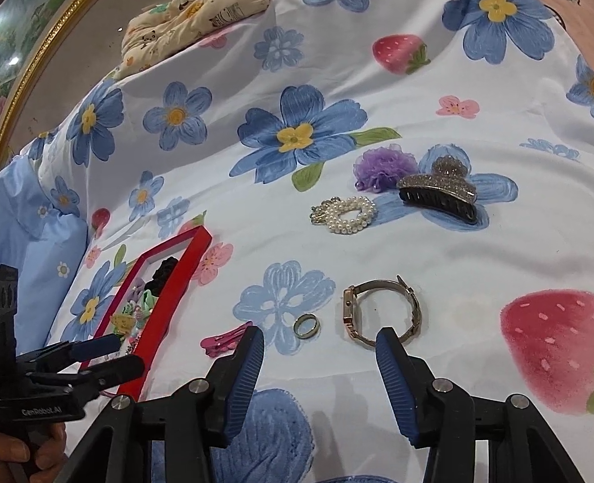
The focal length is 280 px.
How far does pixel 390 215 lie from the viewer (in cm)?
27.7

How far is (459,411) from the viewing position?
2.23 inches

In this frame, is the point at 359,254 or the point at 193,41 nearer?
the point at 359,254

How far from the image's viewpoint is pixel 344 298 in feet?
0.74

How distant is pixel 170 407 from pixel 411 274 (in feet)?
0.67

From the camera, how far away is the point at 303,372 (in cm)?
19.9

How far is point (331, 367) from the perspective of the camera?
0.19m

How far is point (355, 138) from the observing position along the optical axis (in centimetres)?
44.3

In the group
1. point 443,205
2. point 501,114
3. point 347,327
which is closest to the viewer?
point 347,327

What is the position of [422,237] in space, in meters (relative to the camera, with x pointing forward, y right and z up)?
(0.233, 0.113, 0.005)

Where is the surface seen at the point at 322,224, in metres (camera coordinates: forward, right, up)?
(0.321, 0.030, 0.020)

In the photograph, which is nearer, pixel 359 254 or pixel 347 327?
pixel 347 327

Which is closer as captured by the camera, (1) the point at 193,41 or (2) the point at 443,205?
(2) the point at 443,205

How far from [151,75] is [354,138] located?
1.651 feet

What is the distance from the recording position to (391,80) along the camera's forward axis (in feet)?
1.53

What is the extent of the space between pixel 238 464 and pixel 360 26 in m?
0.69

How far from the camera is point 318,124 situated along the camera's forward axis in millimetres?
515

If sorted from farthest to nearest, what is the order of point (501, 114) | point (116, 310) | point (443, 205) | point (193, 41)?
point (193, 41) > point (116, 310) > point (501, 114) > point (443, 205)

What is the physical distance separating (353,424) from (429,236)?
170mm

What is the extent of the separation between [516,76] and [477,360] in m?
0.50

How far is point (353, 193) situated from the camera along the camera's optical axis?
348mm

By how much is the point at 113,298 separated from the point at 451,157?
0.62 meters

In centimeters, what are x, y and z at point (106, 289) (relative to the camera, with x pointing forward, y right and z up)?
(52.3, -44.4, -10.2)
